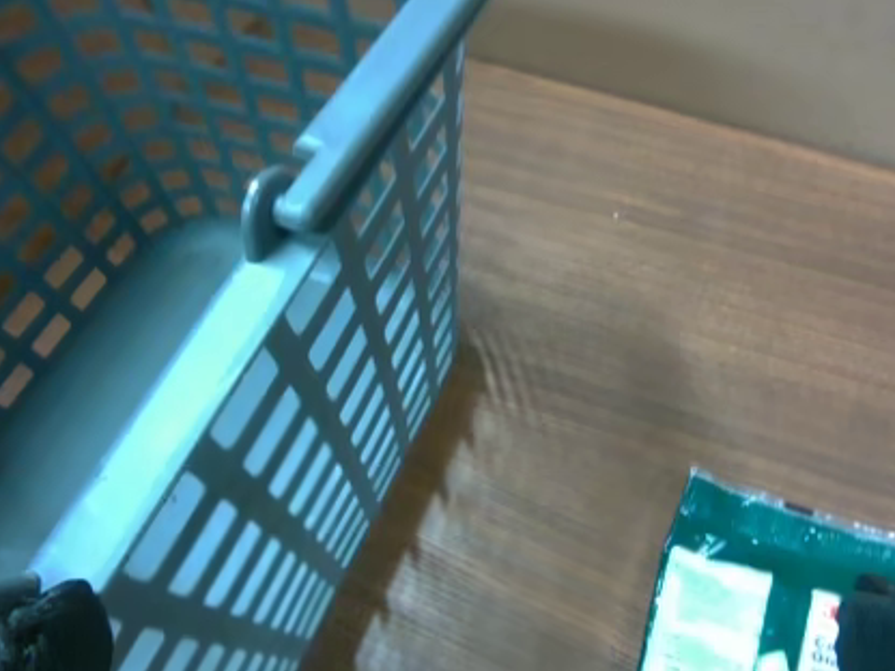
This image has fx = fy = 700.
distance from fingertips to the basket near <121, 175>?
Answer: 42.9cm
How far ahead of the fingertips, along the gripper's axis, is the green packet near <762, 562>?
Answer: 20.9cm
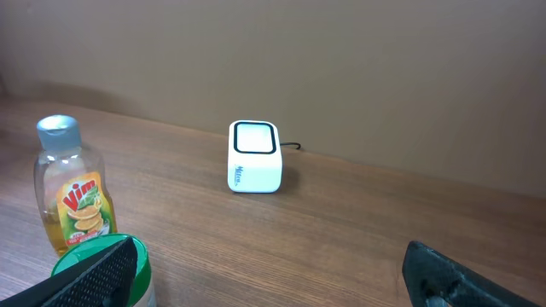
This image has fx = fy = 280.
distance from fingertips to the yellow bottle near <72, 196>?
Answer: 25.8cm
